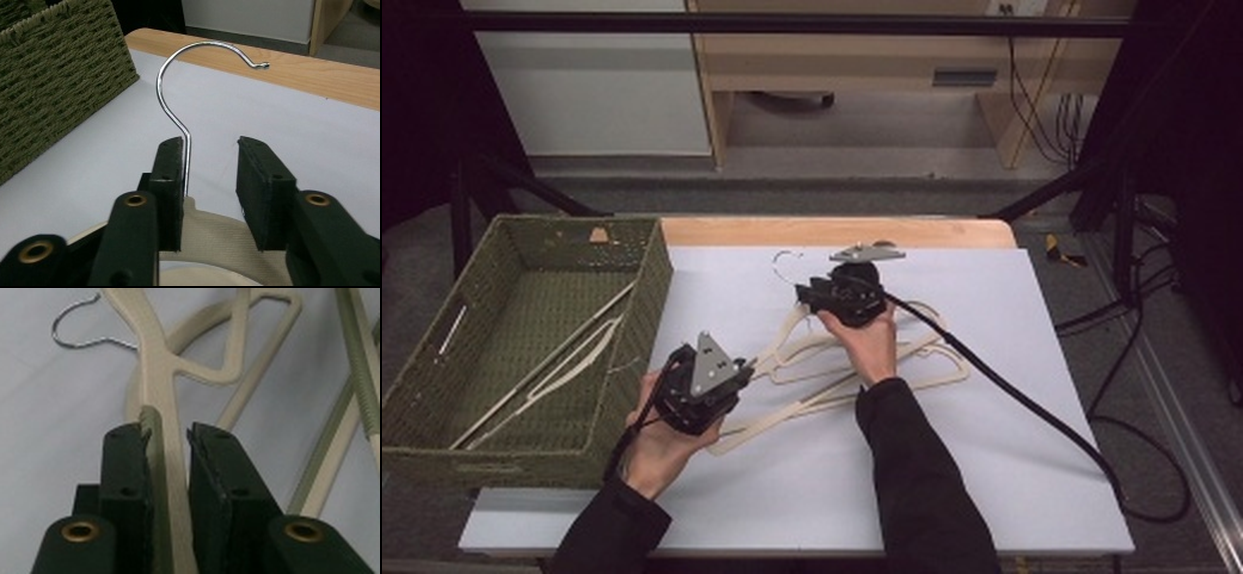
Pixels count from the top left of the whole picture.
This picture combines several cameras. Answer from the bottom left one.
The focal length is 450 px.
When pixel column 155, row 451 and pixel column 272, row 319 are compared by camera distance, the farther is pixel column 272, row 319.
Pixel column 126, row 447 appears at a camera distance of 9 centimeters.
Of the two, pixel column 140, row 554 and pixel column 173, row 338, the farther is pixel column 173, row 338.
Pixel column 214, row 330 is at a depth of 28 centimeters.
Pixel column 272, row 319 and pixel column 214, row 330 sit about 3 centimeters from each other.
Pixel column 39, row 340 lies at roughly 30 centimeters from the camera.
